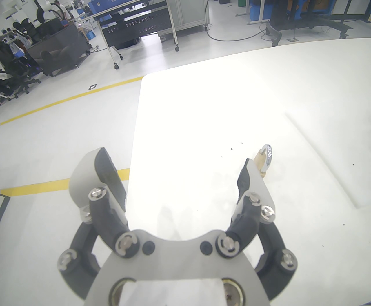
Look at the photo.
Of point x=239, y=236 and point x=307, y=214, nearest the camera position is point x=239, y=236.
The camera is separated from point x=180, y=53 by 2.13m.
Of the two, point x=315, y=270 and point x=219, y=69, the farther is point x=219, y=69.
Seen from the camera, the padlock near x=265, y=161 lies at a depth of 0.18m.
From the viewpoint of this photo, point x=109, y=131 is 1.42m away.
The camera sees point x=303, y=276 at a depth of 0.15m.
The 3D distance between the padlock near x=265, y=161 and point x=239, y=236 comes to 0.15m.
